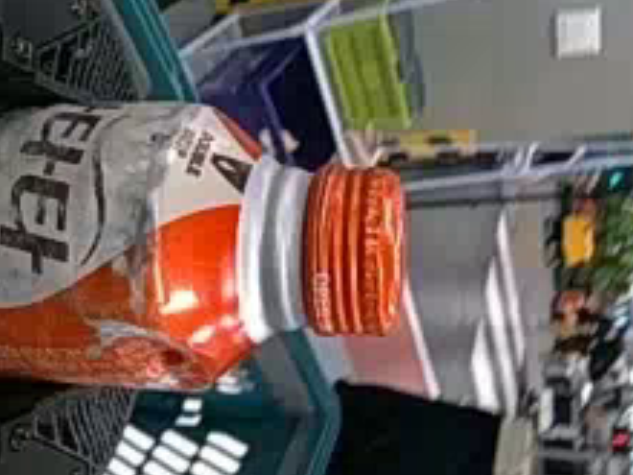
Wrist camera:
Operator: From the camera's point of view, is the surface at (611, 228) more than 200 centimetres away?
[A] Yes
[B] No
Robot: A
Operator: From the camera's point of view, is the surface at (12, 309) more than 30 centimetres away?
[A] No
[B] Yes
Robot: A
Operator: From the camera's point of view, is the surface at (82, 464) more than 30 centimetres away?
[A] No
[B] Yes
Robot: A
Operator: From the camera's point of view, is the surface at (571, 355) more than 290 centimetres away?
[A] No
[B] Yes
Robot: B
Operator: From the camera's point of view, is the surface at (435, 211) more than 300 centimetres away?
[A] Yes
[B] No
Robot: A
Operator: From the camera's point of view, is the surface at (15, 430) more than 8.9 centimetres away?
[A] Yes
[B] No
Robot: A
